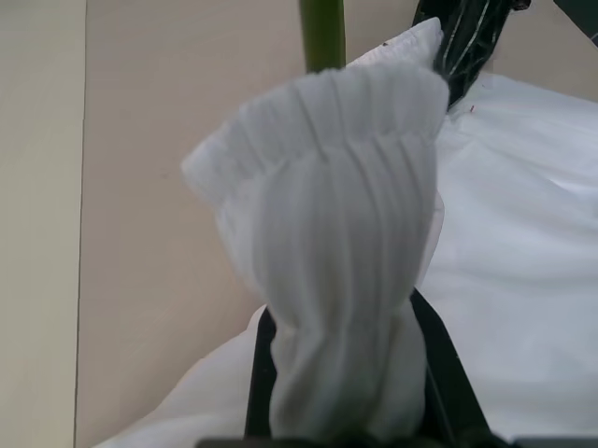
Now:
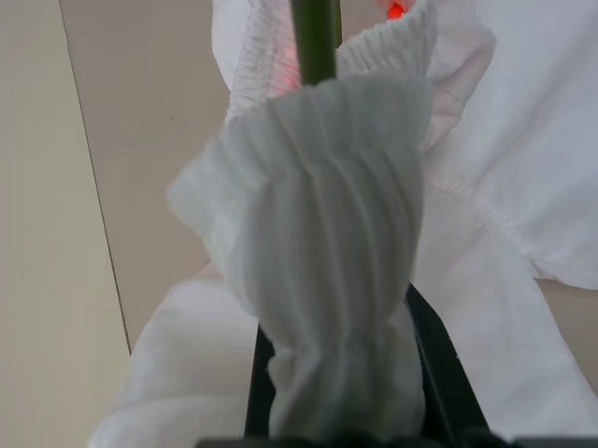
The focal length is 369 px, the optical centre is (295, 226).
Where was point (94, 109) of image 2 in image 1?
[93, 157]
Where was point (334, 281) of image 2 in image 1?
moved
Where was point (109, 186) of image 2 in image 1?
[92, 226]
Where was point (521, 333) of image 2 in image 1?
hidden
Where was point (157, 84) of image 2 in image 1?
[156, 146]
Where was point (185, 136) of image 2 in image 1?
[173, 193]
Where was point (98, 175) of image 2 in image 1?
[83, 215]
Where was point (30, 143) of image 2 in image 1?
[21, 176]
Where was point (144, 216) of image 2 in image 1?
[121, 257]
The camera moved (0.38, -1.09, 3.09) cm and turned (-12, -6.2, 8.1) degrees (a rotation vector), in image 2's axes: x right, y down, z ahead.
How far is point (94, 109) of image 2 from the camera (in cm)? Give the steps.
Same point in image 1: (93, 157)
Lens distortion: small
Corrected for the turn = (93, 157) rotated by (12, 6.2, -8.1) degrees = (120, 106)
Disparity in x = 120 - 94 = 26 px
Pixels from centre = 120 - 295 = -175 px
Depth = (focal length · move right - pixels from centre · move ahead) / disparity = (369 · 0.38 - (-175) · 3.09) / 26 = (140.22 - (-540.75)) / 26 = 680.97 / 26 = 26.2 cm
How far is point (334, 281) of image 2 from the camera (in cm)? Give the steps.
Same point in image 1: it moved, so can't triangulate
Depth by eye ≈ 6.4 cm
